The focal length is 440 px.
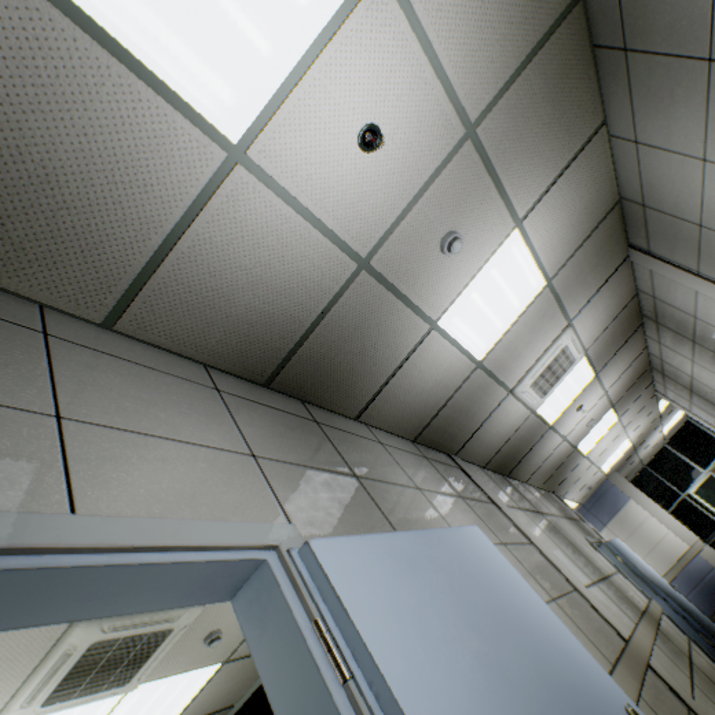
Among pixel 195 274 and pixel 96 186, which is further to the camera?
pixel 195 274

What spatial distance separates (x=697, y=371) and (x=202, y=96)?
7462mm

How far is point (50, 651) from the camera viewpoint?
3.15m

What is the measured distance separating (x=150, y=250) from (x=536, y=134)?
2501mm

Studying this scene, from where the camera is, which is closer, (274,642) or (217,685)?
(274,642)

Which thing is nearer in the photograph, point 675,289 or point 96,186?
point 96,186

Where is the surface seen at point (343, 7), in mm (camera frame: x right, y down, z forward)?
(-59, -1479, 1777)

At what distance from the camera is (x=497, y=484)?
18.3 feet

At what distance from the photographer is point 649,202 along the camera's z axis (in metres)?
3.66

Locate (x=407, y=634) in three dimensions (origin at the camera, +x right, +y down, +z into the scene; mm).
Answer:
(167, 901, 1489)

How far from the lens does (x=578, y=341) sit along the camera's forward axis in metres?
5.14

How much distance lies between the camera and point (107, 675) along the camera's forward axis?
3.57 metres

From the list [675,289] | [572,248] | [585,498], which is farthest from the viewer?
[585,498]

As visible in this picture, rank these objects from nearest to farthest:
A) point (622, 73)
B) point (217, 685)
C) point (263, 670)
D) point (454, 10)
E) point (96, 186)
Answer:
point (263, 670) < point (96, 186) < point (454, 10) < point (622, 73) < point (217, 685)

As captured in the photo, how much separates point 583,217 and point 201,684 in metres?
5.87

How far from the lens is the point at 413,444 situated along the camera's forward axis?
14.0 feet

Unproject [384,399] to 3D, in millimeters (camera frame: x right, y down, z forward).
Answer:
(226, 334, 3624)

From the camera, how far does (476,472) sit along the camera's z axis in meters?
5.34

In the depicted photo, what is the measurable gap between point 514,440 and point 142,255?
5291mm

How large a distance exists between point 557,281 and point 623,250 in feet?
3.57

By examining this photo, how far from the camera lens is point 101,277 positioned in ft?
6.21

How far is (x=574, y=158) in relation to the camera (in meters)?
3.20

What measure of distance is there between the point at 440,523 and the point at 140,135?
2.72m
